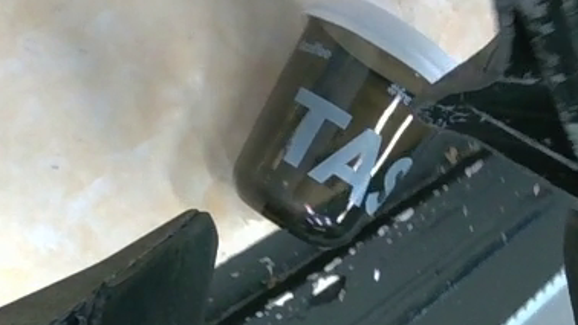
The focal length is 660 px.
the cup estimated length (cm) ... 10
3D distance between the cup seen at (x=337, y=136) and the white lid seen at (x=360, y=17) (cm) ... 5
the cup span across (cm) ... 7
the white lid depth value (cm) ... 28
